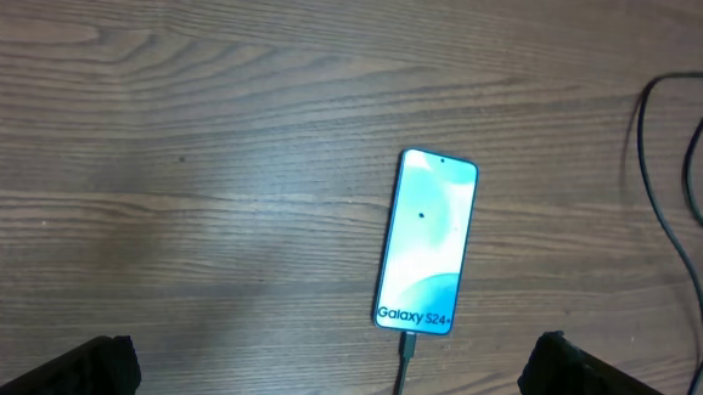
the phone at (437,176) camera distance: 34.6 cm
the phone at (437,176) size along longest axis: 15.5 cm
